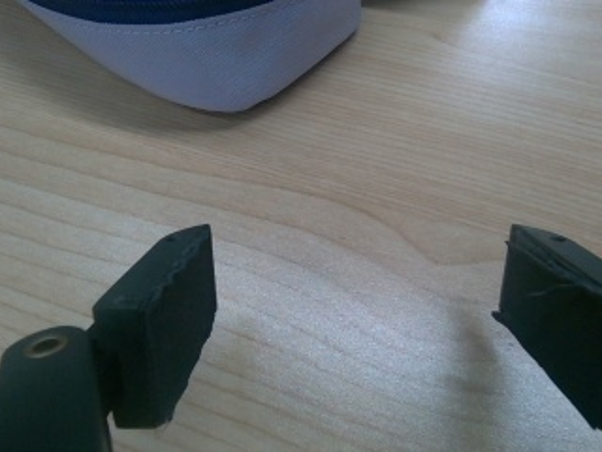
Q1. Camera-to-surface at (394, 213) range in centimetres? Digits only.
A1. 13.3

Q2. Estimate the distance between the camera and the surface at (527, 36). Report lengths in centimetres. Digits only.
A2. 17.4

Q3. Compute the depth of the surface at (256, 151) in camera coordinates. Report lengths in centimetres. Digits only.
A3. 15.1

